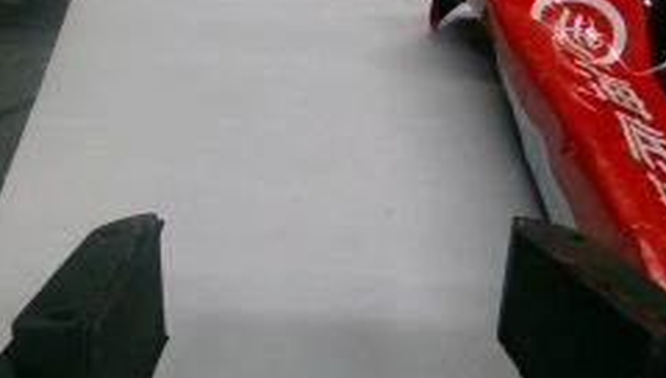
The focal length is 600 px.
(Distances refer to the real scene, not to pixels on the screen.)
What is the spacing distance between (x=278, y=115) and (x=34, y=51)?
115.2 centimetres

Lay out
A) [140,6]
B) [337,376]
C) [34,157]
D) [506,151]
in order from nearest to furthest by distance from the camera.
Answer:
[337,376] → [34,157] → [506,151] → [140,6]

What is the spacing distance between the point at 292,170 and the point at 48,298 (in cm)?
9.9

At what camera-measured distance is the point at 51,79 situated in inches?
7.04

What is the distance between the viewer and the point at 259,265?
0.141 meters

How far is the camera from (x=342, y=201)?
0.517ft

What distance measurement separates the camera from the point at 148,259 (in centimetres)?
8.5

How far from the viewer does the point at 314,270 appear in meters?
0.142

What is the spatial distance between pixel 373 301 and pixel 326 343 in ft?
0.051

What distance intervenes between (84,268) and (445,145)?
120 millimetres

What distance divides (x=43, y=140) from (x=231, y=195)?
5.7 cm

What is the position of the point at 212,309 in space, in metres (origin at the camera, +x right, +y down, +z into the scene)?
(-0.027, 0.027, 0.132)

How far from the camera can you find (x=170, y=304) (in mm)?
132

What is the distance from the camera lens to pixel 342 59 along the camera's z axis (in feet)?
0.651

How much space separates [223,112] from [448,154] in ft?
0.214

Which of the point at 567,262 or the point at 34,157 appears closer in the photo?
the point at 567,262

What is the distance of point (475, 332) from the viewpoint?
0.136m

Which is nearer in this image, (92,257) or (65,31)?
(92,257)

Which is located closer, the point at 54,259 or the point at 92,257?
the point at 92,257

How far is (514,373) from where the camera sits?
130 mm

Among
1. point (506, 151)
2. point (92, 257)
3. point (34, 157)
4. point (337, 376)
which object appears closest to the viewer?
point (92, 257)

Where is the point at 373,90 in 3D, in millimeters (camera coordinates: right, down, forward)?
(12, -30, 190)

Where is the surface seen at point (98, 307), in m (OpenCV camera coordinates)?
(-0.027, 0.014, 0.067)
